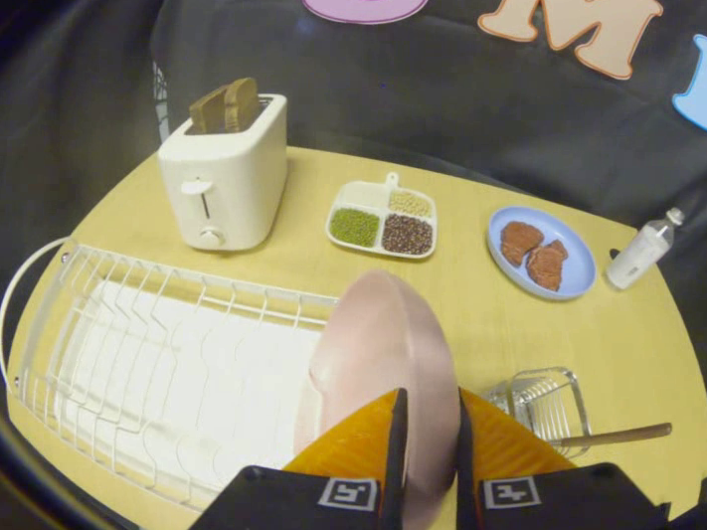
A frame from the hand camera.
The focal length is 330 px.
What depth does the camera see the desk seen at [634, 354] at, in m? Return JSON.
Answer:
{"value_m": 0.344}
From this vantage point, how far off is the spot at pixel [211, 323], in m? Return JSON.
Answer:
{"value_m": 0.355}
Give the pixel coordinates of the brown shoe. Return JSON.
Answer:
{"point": null}
